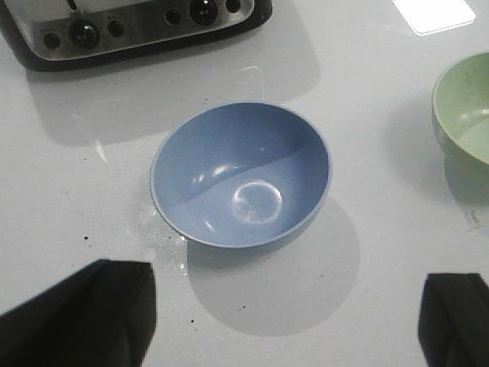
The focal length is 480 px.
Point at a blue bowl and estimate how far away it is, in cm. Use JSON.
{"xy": [240, 179], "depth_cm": 41.3}
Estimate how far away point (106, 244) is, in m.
0.39
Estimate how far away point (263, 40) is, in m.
0.52
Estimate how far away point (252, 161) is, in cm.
41.5
